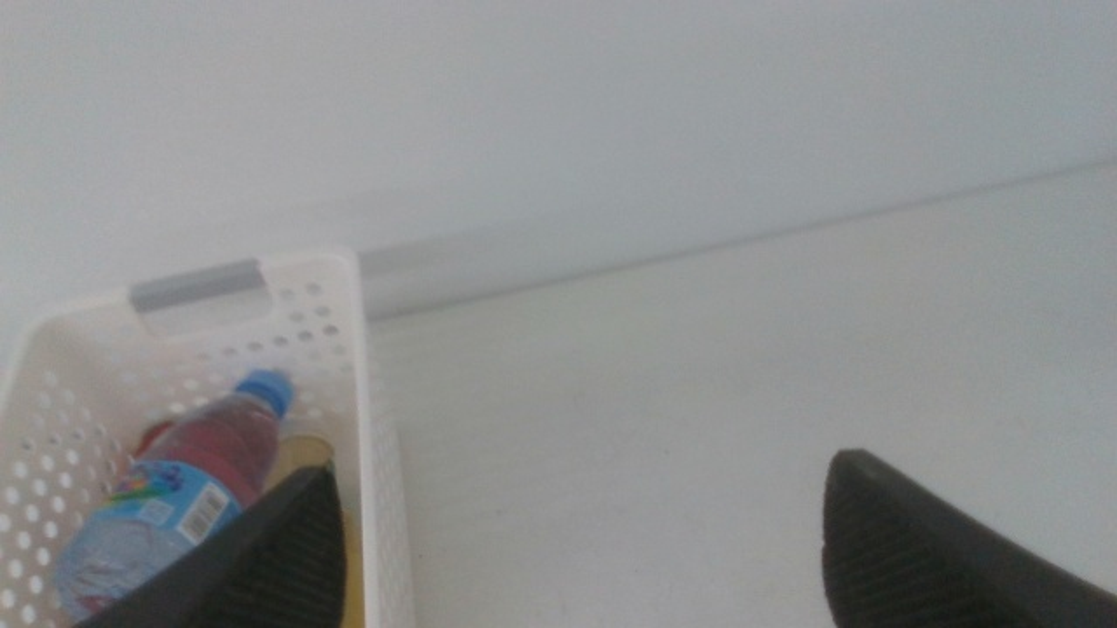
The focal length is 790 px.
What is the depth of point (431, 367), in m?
0.560
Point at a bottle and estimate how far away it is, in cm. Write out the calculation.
Pixel: (192, 482)
Edge pixels: (56, 579), (285, 411)
Apparent size = sqrt((285 - 56)^2 + (579 - 411)^2) = 284 px
Actual size: about 14.6 cm
Depth = focal length * actual size / apparent size = 790 * 14.6 / 284 = 40.6 cm
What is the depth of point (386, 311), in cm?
60.7
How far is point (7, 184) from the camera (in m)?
0.468
